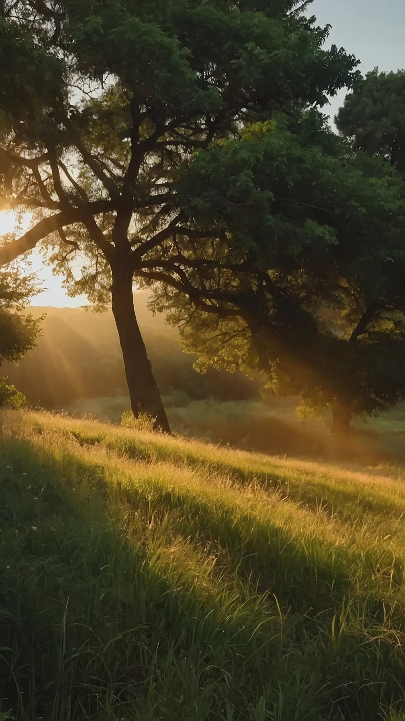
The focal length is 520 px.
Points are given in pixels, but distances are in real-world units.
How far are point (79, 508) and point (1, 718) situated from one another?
93.6 inches

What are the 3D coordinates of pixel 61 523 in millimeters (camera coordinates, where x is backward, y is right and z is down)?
(-3885, -1062, 1225)

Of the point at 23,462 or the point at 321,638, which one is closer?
the point at 321,638

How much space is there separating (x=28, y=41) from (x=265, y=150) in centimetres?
521

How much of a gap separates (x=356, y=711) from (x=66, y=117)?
563 inches

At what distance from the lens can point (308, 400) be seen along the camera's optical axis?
76.2 ft

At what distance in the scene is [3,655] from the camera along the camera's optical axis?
2580 mm

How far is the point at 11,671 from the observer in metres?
2.51

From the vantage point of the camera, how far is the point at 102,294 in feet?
70.4

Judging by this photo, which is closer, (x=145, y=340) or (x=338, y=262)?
(x=338, y=262)

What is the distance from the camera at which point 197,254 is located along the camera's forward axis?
18.2 metres

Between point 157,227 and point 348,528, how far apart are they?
1408cm

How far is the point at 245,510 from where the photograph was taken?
4758mm

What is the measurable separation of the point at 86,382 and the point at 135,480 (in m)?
38.0

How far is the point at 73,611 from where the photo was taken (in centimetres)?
284

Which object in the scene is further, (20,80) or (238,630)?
(20,80)

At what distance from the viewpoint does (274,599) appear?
353 cm

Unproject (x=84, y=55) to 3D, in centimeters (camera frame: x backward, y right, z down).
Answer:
(-1130, -259, -666)

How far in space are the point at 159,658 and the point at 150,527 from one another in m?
1.31

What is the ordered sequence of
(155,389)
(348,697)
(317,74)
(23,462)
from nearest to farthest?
1. (348,697)
2. (23,462)
3. (317,74)
4. (155,389)

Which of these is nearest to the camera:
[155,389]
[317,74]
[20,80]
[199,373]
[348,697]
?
[348,697]

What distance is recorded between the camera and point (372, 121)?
64.9ft

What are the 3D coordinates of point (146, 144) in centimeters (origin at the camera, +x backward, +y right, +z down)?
(-1554, -167, -648)
